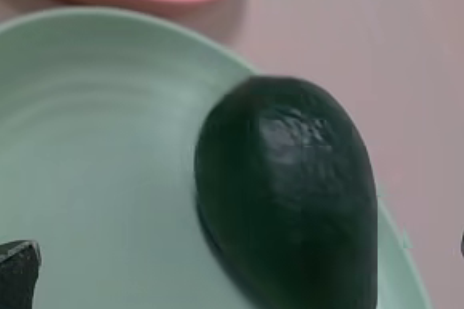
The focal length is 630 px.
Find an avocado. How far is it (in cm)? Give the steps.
Pixel: (285, 189)
Edges: (199, 214), (376, 214)
Size in the image = 376 - 199 = 177 px
Actual size ≈ 5.3 cm
Depth = focal length × actual size / size in the image = 630 × 5.3 / 177 = 18.9 cm
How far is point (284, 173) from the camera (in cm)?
17.6
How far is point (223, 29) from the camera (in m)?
0.283
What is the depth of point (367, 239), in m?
0.188
